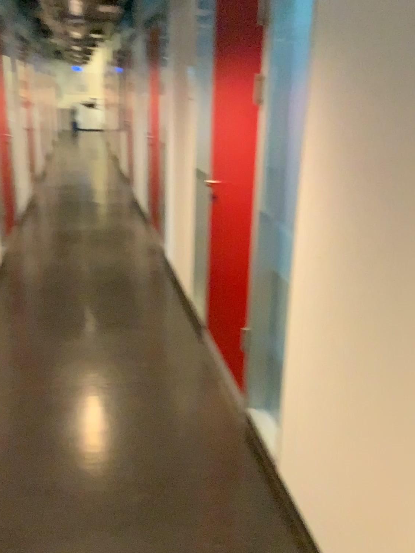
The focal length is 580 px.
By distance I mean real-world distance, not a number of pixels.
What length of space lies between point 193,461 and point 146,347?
4.03 ft

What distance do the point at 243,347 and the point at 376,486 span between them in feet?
4.48

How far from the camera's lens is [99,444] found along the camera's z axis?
2.68 metres

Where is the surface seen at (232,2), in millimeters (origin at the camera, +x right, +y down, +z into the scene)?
(127, -1416, 3043)

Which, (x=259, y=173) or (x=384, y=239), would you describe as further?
(x=259, y=173)

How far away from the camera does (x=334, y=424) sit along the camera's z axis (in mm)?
1889

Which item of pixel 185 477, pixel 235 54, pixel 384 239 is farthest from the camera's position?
pixel 235 54

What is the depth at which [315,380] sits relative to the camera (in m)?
2.04

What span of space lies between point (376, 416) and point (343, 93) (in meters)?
0.94

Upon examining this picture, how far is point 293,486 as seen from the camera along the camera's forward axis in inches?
90.2

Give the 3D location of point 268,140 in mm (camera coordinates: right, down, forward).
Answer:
(257, -577, 2497)

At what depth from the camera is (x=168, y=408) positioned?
3.01 metres

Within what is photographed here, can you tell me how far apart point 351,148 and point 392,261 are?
0.40 metres

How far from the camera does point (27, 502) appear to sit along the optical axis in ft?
7.44

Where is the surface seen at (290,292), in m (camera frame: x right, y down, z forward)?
(0.32, 0.06, 2.24)

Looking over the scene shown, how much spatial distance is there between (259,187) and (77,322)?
1999 mm

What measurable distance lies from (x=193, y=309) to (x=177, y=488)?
2.05 meters

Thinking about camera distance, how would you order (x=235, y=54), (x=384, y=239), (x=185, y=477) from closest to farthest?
(x=384, y=239), (x=185, y=477), (x=235, y=54)

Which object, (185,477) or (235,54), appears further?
(235,54)

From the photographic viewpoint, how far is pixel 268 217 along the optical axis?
102 inches

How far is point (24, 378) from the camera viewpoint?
3246 millimetres

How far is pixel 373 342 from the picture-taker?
5.27ft
